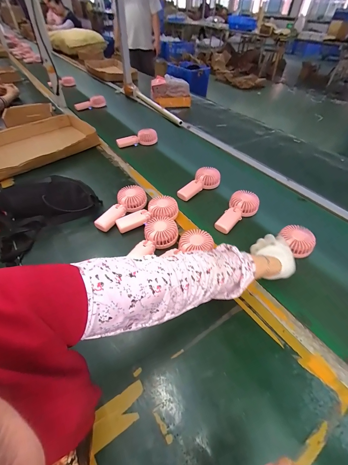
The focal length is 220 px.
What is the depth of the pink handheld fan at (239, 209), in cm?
66.6
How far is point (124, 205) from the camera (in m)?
0.621
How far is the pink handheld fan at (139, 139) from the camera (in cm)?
98.0
